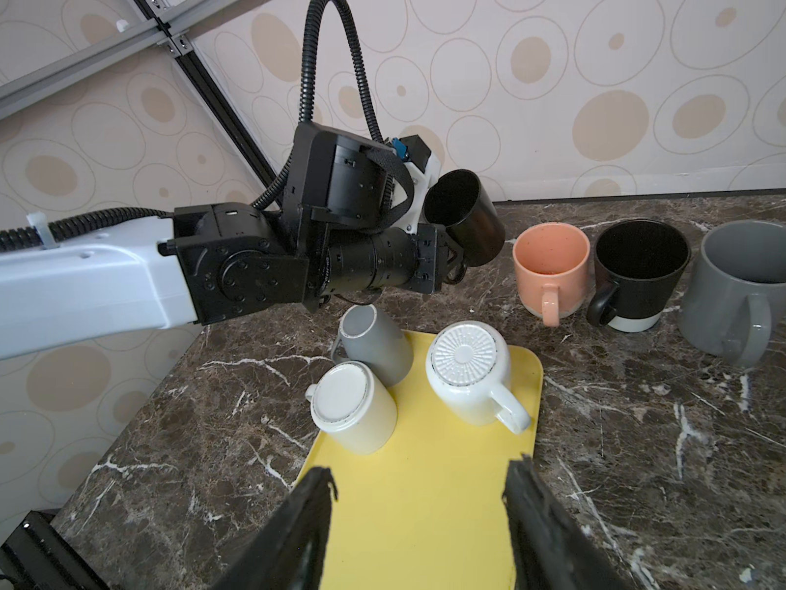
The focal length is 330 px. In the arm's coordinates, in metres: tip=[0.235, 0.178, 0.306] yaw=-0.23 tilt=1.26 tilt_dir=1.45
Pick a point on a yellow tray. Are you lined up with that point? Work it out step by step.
Yellow tray: pixel (417, 511)
Where the gripper would land if lowered straight down: (523, 583)
Error right in the image ≈ -0.099 m
Error up in the image ≈ 0.060 m
Image right, in the arm's axes = (cos(yaw), sin(yaw)) = (cos(-0.23), sin(-0.23)) = (0.974, -0.228)
Image up, in the arm's axes = (-sin(yaw), cos(yaw)) = (0.228, 0.974)
Move = error right · image right + error up · image up = -0.099 · (0.974, -0.228) + 0.060 · (0.228, 0.974) = (-0.083, 0.081) m
New position = tip + move = (0.235, 0.178) + (-0.083, 0.081) = (0.152, 0.259) m
Distance to move = √((-0.083)² + 0.081²) = 0.116 m
Lined up (within 0.02 m)? 0.116 ≥ 0.02, so no
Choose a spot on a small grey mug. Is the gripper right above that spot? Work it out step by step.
Small grey mug: pixel (758, 263)
Where the gripper would land if lowered straight down: (523, 583)
Error right in the image ≈ 0.287 m
Error up in the image ≈ 0.215 m
Image right, in the arm's axes = (cos(yaw), sin(yaw)) = (cos(-0.23), sin(-0.23)) = (0.974, -0.228)
Image up, in the arm's axes = (-sin(yaw), cos(yaw)) = (0.228, 0.974)
Move = error right · image right + error up · image up = 0.287 · (0.974, -0.228) + 0.215 · (0.228, 0.974) = (0.329, 0.144) m
New position = tip + move = (0.235, 0.178) + (0.329, 0.144) = (0.564, 0.322) m
Distance to move = √(0.329² + 0.144²) = 0.359 m
Lined up (within 0.02 m)? 0.359 ≥ 0.02, so no
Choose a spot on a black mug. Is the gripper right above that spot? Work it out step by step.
Black mug: pixel (643, 252)
Where the gripper would land if lowered straight down: (523, 583)
Error right in the image ≈ 0.208 m
Error up in the image ≈ 0.273 m
Image right, in the arm's axes = (cos(yaw), sin(yaw)) = (cos(-0.23), sin(-0.23)) = (0.974, -0.228)
Image up, in the arm's axes = (-sin(yaw), cos(yaw)) = (0.228, 0.974)
Move = error right · image right + error up · image up = 0.208 · (0.974, -0.228) + 0.273 · (0.228, 0.974) = (0.265, 0.218) m
New position = tip + move = (0.235, 0.178) + (0.265, 0.218) = (0.500, 0.396) m
Distance to move = √(0.265² + 0.218²) = 0.343 m
Lined up (within 0.02 m)? 0.343 ≥ 0.02, so no
